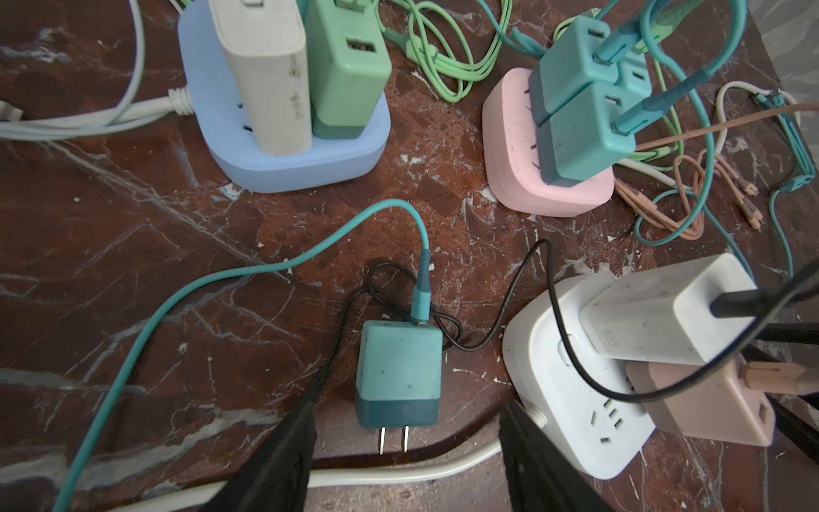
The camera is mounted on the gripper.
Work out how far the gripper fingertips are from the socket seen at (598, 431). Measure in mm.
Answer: 143
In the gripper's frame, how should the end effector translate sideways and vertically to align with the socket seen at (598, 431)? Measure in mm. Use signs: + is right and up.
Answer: (114, -74)
